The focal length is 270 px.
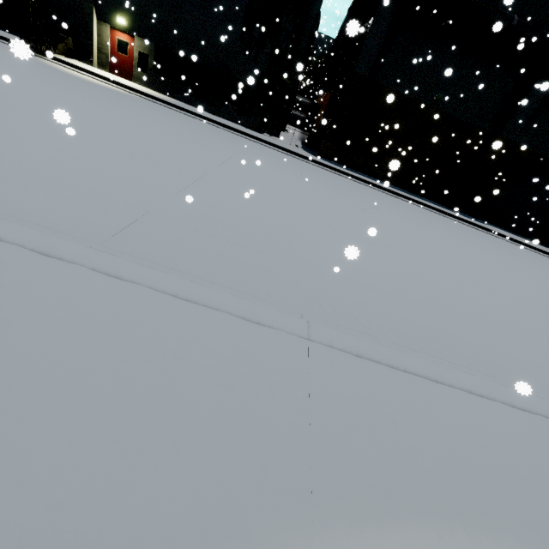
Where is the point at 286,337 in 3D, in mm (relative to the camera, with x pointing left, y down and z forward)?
(-134, 732, 3188)

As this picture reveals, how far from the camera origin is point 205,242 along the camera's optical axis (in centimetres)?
485

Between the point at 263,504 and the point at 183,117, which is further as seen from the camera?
the point at 183,117

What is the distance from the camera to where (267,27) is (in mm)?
15555

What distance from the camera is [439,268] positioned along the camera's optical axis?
8219 millimetres

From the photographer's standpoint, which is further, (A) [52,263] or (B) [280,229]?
(B) [280,229]

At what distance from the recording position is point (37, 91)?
925 cm

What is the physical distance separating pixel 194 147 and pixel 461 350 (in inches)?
407

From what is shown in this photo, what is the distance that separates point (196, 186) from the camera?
275 inches

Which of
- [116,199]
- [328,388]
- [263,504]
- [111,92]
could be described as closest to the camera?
[263,504]

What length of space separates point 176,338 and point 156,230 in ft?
8.55

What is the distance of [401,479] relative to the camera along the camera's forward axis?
2.26 metres

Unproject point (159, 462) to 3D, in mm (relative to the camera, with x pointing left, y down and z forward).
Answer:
(760, 1241, 1809)

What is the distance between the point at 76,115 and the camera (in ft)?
28.0

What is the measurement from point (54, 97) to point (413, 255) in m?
13.0

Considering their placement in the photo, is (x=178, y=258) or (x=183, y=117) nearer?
(x=178, y=258)

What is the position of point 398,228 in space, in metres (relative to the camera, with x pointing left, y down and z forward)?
(-4.81, -1.78, 10.66)

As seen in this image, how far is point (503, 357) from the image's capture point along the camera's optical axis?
16.8ft

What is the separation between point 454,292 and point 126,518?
7.72m

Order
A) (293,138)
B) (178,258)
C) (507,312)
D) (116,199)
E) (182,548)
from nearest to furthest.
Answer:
(182,548) < (178,258) < (116,199) < (507,312) < (293,138)

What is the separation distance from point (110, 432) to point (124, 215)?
3.77 metres

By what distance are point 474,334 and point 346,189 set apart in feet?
32.5

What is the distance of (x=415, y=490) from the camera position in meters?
2.23
